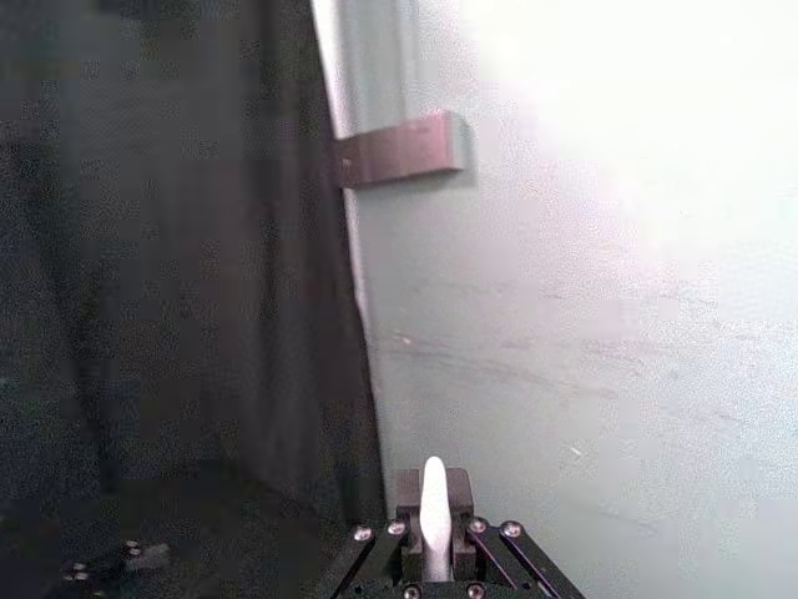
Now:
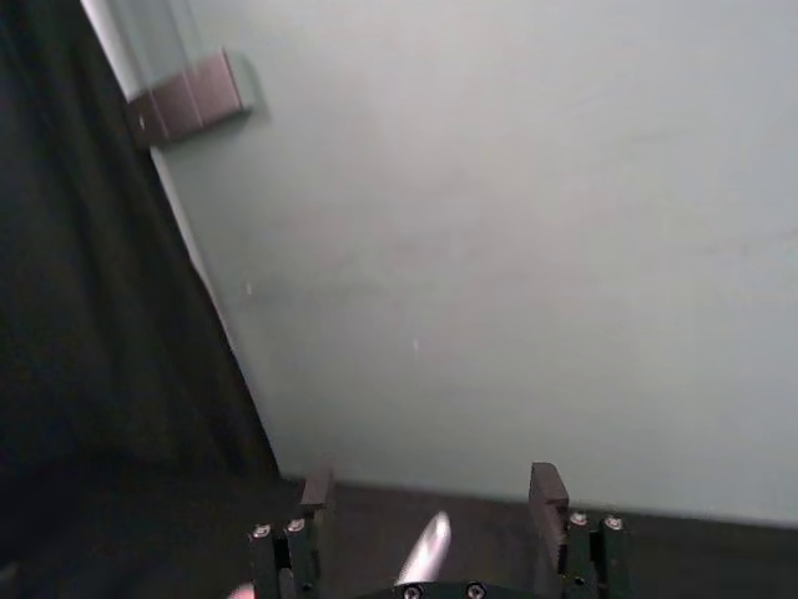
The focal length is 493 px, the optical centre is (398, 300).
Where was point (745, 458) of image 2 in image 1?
out of view
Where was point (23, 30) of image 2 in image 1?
[269, 70]
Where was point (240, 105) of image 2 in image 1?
[448, 166]
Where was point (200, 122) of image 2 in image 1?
[403, 174]
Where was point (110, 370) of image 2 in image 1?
[261, 387]
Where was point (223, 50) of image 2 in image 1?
[444, 113]
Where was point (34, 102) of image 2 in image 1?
[261, 133]
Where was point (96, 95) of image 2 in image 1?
[312, 132]
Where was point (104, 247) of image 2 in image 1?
[284, 272]
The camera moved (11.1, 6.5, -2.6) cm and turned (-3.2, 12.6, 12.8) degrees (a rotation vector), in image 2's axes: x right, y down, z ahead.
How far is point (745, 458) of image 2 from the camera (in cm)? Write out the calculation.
In image 1: out of view, so can't triangulate
Depth ≈ 67.2 cm
